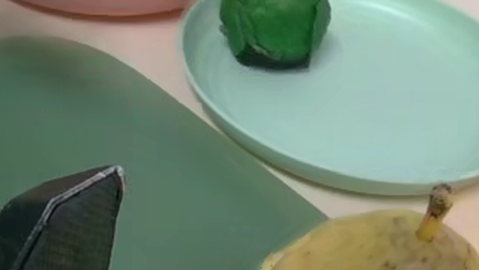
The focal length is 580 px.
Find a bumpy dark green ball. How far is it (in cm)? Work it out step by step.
Pixel: (274, 6)
Edges: (220, 17), (330, 17)
Span in pixels = 330 - 220 = 110 px
True span ≈ 5.9 cm
Distance from the camera = focal length · true span / span in pixels = 580 · 5.9 / 110 = 31.1 cm
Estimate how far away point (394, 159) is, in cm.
27.5
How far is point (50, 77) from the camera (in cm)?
29.0
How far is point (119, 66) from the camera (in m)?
0.30
